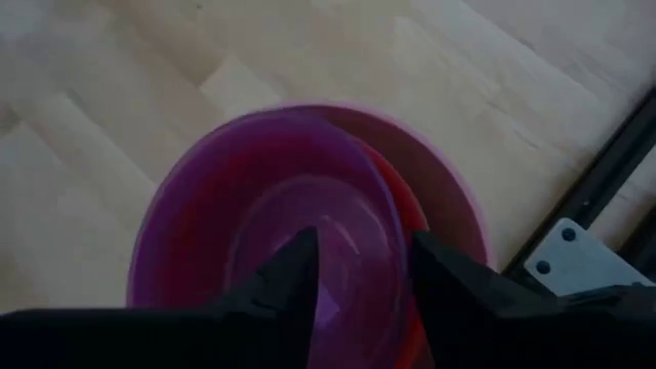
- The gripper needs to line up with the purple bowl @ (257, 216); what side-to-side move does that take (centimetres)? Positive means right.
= -4.0
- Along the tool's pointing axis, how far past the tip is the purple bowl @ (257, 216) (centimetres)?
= 2.7
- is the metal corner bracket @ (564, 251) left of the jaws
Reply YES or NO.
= NO
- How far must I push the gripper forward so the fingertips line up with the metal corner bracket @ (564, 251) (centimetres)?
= 11.0
